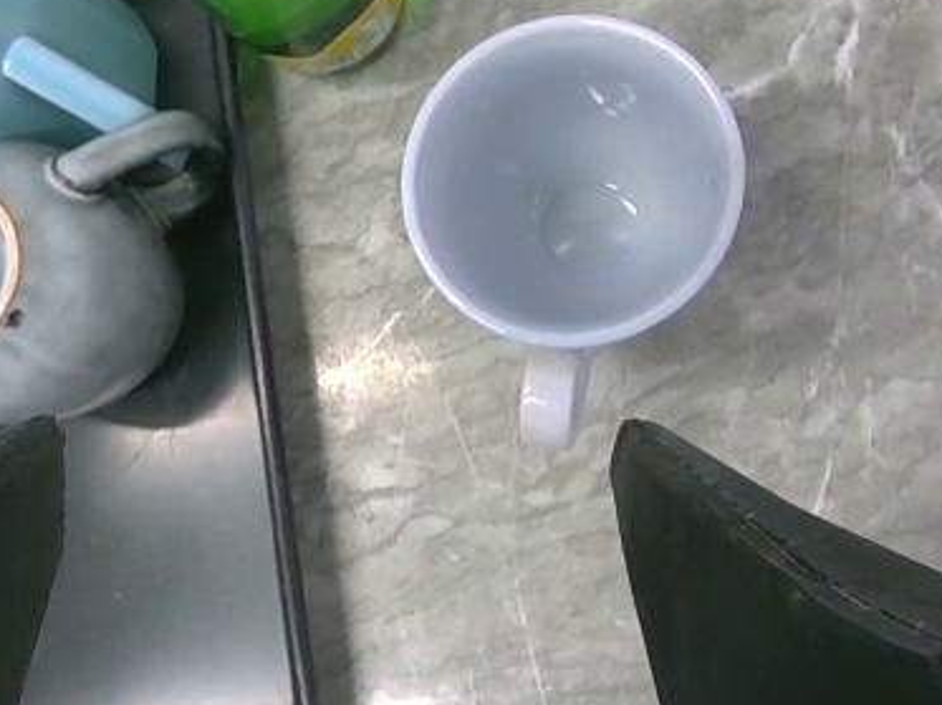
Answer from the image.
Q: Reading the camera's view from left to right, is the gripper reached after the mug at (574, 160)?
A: No
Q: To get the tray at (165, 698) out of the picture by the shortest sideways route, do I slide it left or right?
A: Left
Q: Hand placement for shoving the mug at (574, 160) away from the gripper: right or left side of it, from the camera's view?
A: Left
